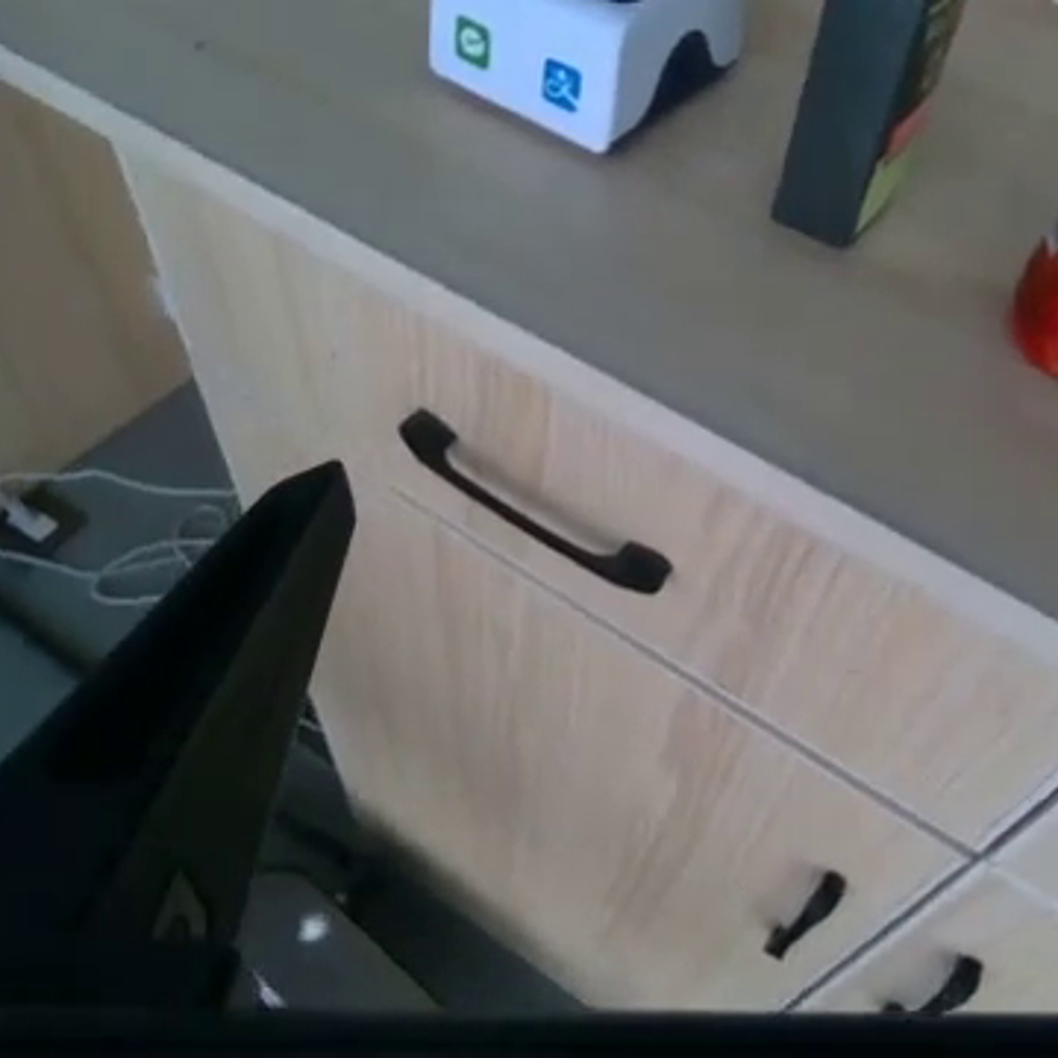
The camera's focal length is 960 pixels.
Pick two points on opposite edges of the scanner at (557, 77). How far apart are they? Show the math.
Actual span ≈ 11.5 cm
Opposite edges: (442, 77), (712, 77)
Span in pixels = 712 − 442 = 270 px
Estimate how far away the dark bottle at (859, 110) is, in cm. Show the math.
Actual span ≈ 4.2 cm
Opposite edges: (803, 91), (912, 128)
Span in pixels = √((912 − 803)² + (128 − 91)²) = 115 px
Depth = focal length × actual span / span in pixels = 960 × 4.2 / 115 = 35.1 cm
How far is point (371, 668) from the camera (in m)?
0.73
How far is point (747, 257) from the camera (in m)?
0.37
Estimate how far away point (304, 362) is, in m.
0.42
